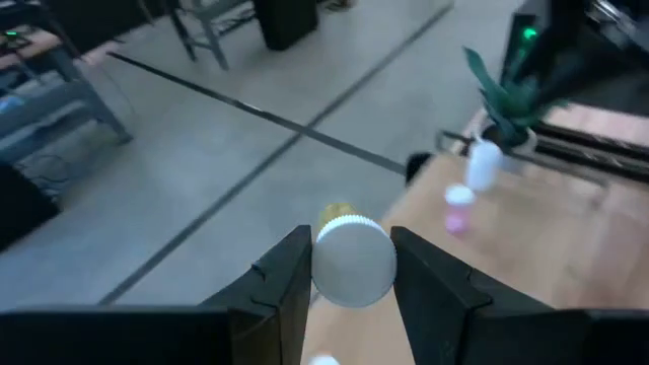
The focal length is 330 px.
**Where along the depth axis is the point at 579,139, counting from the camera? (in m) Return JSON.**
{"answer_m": 0.62}

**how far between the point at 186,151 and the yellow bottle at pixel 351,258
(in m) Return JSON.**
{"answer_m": 2.45}

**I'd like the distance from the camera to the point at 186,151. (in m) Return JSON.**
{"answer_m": 2.32}

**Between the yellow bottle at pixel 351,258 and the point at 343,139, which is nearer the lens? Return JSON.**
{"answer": "yellow bottle at pixel 351,258"}

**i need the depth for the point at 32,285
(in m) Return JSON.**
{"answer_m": 1.74}

